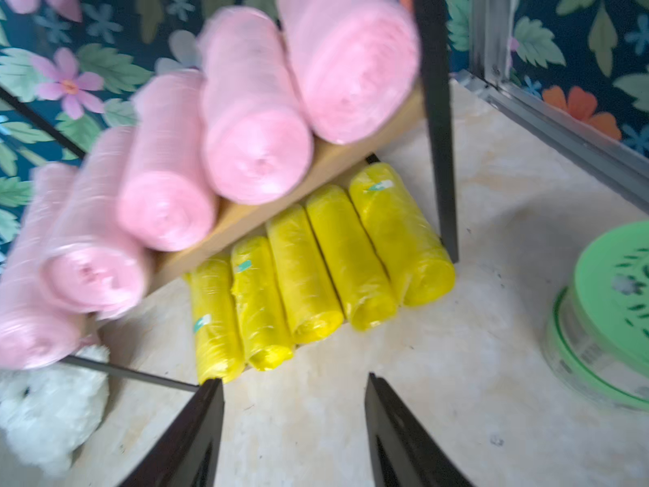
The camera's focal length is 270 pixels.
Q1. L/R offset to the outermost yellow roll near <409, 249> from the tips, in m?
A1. 0.091 m to the right, roughly.

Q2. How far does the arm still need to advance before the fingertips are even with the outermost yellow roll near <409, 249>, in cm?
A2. Approx. 12.6 cm.

